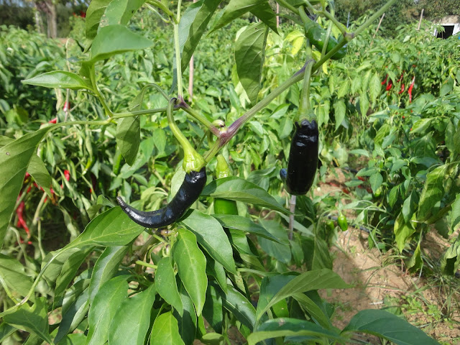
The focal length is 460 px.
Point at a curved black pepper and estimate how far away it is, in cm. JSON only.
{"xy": [172, 206], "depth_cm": 35.5}
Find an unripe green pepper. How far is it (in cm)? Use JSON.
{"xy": [220, 202], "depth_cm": 44.7}
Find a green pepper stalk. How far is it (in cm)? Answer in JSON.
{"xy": [187, 146], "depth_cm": 32.9}
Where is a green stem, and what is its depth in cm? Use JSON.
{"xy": [177, 61], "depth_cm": 34.6}
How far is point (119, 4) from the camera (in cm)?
29.1
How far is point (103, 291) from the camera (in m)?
0.36
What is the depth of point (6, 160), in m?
0.30
